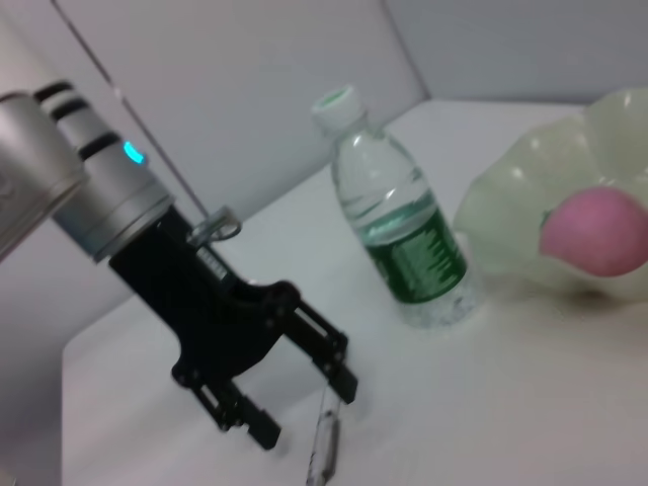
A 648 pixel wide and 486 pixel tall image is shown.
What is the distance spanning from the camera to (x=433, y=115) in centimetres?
80.9

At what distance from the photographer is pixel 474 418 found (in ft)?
1.157

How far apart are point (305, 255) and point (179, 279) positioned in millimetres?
306

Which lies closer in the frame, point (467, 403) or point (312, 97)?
point (467, 403)

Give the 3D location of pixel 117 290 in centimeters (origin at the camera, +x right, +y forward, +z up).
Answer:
(-27.7, 80.4, -6.0)

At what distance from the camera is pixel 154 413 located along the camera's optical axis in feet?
1.735

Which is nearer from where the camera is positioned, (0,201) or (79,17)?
(0,201)

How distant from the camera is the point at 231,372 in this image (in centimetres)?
36.1

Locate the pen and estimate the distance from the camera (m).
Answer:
(324, 450), 0.377 m

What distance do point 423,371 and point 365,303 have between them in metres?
0.114

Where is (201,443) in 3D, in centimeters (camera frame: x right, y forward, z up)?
(-9.6, 46.0, -14.9)

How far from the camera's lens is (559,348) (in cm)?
36.5

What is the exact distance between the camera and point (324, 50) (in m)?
0.823

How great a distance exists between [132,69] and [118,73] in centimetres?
1.6

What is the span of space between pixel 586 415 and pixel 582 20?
39.6 centimetres

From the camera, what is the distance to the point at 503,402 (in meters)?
0.352

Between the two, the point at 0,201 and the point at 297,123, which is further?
the point at 297,123

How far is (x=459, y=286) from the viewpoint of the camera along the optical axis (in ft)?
1.374
